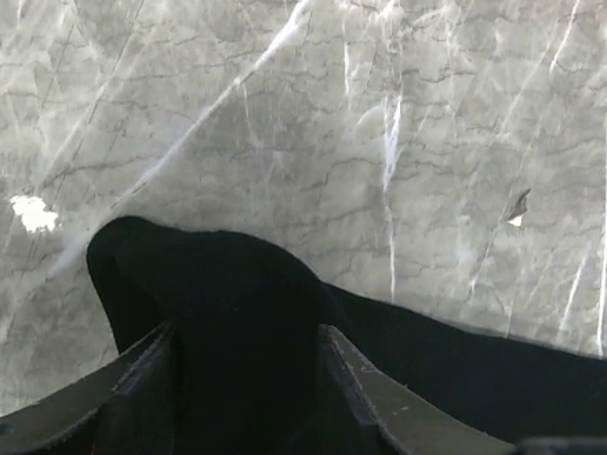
### How far back from the lens is the t-shirt located at (204,268)? Answer in a sentence.
The t-shirt located at (204,268) sits 165 millimeters from the camera.

### What's the camera depth reading for the surface at (200,407)? Answer in a sentence.
The surface at (200,407) appears at a camera distance of 174 millimeters.

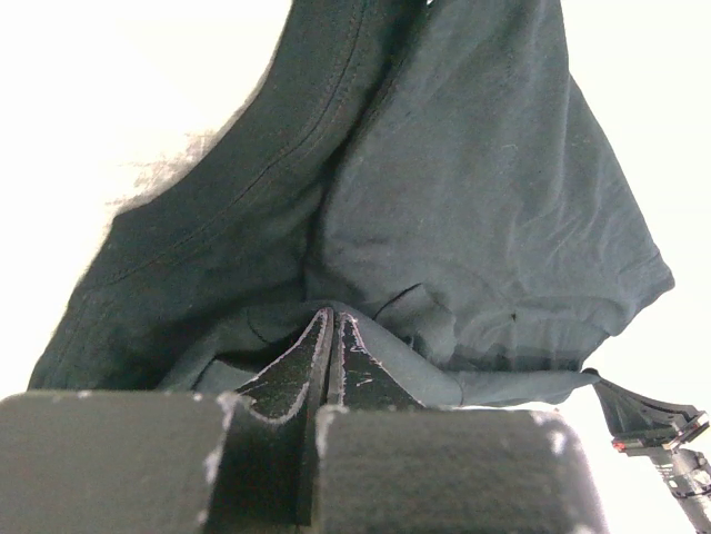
### How far back from the lens is the surface at (64,443)? Answer in a sentence.
The surface at (64,443) sits 32 millimeters from the camera.

### What's the camera depth reading for the t-shirt located at (466,201)? Answer in a sentence.
The t-shirt located at (466,201) appears at a camera distance of 225 millimeters.

